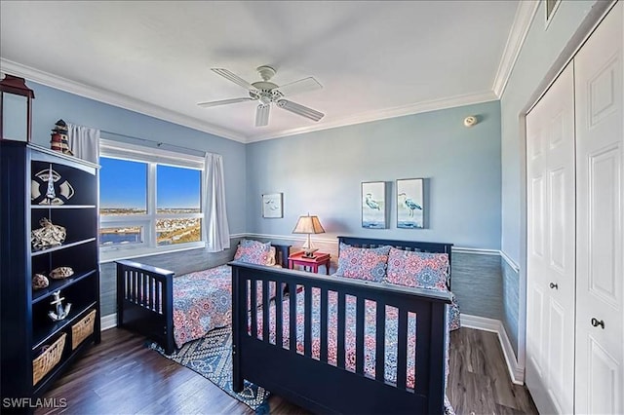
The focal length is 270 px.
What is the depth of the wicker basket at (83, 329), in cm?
253.3
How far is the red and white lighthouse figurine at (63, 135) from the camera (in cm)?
245.3
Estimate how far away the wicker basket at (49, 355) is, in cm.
203.7
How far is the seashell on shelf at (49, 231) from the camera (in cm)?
231.1
